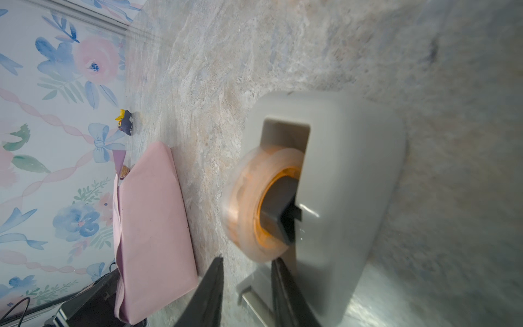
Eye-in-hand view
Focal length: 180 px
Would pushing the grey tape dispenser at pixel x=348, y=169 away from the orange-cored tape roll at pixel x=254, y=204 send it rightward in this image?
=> yes
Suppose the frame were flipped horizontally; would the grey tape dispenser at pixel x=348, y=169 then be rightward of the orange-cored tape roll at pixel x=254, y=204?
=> no
